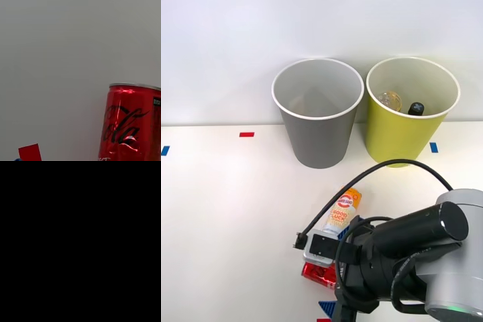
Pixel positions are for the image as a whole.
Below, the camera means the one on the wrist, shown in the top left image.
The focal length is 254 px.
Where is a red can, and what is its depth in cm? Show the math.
Location: (130, 152)
Edges: (99, 150), (160, 157)
Size in the image = √((160 - 99)² + (157 - 150)²) = 61 px
Physical size ≈ 4.9 cm
Distance = focal length × physical size / size in the image = 254 × 4.9 / 61 = 20.4 cm
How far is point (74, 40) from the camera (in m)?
0.253
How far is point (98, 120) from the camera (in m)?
0.242
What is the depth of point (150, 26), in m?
0.256
